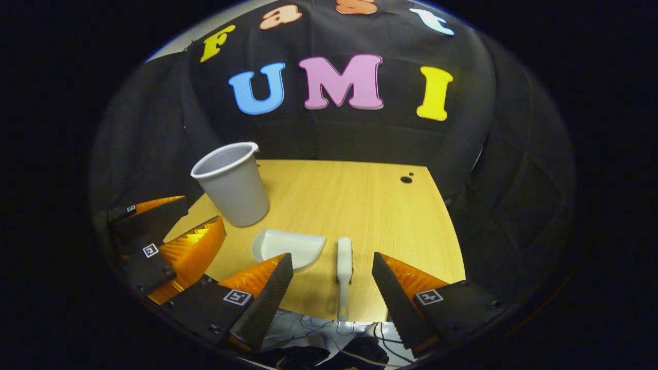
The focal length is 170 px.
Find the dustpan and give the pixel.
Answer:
(288,246)

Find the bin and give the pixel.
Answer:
(231,182)

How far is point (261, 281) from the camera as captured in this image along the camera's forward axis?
0.282ft

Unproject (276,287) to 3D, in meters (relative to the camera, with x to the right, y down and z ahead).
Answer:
(-0.037, 0.078, 0.092)

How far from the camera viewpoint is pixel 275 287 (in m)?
0.090

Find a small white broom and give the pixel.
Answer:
[344,264]

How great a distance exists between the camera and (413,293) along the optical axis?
7.0 centimetres

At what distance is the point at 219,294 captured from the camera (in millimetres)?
53

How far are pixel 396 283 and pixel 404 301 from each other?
0.019 m

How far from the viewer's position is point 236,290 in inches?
2.45

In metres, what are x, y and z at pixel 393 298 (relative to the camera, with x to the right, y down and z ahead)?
(0.042, 0.083, 0.080)

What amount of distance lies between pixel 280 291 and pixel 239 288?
0.037 metres

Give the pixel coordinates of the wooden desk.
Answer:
(360, 205)

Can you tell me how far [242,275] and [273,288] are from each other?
24 mm

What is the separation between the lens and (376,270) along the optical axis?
0.127m

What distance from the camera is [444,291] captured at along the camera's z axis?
5.6cm

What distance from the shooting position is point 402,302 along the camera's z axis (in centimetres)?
6.7
